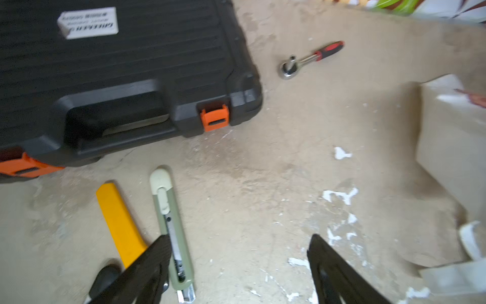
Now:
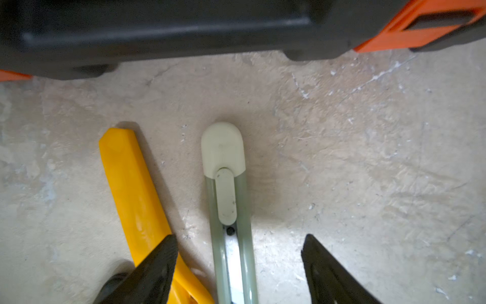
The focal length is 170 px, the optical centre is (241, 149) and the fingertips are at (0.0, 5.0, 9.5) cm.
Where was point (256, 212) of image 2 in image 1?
[182, 208]
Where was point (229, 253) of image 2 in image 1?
[170, 231]
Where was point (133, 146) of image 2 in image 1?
[115, 189]
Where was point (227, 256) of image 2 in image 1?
[168, 232]
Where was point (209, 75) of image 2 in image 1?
[151, 150]
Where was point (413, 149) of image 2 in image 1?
[246, 161]
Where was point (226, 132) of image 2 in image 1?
[160, 172]
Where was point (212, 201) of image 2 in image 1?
[156, 205]
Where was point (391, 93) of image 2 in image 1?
[231, 141]
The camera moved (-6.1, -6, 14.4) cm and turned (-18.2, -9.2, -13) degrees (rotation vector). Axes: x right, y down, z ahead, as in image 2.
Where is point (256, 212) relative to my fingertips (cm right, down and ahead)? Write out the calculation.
Same point in image 1: (182, 208)
Lens distortion: small
Without the rotation = (182, 208) rotated by (18.2, 9.2, 13) degrees = (208, 141)
Parallax in y = 141 - 212 = -71 px
Pixels from centre = 141 - 149 = -8 px
Depth = (focal length × move down - pixels from centre × move ahead) / parallax = (170 × (-6) - (-8) × 14.4) / (-71) = (-1020 - (-115.2)) / (-71) = -904.8 / (-71) = 12.7 cm
Right of the camera ≈ 1.1 cm
Down from the camera ≈ 4.4 cm
From the fingertips = (right, down, depth) - fingertips = (1.1, 4.4, 12.7) - (0.0, 5.0, 9.5) = (1.1, -0.6, 3.2) cm
Would closing now pinch that exact spot? no
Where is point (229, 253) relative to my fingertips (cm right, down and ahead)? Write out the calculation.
Same point in image 1: (170, 231)
Lens distortion: small
Without the rotation = (170, 231) rotated by (18.2, 9.2, 13) degrees = (196, 157)
Parallax in y = 157 - 253 = -96 px
Pixels from centre = 157 - 149 = 8 px
Depth = (focal length × move down - pixels from centre × move ahead) / parallax = (170 × (-6) - 8 × 14.4) / (-96) = (-1020 - 115.2) / (-96) = -1135.2 / (-96) = 11.8 cm
Right of the camera ≈ -0.8 cm
Down from the camera ≈ 6.7 cm
From the fingertips = (right, down, depth) - fingertips = (-0.8, 6.7, 11.8) - (0.0, 5.0, 9.5) = (-0.8, 1.7, 2.3) cm
Would closing now pinch that exact spot? no
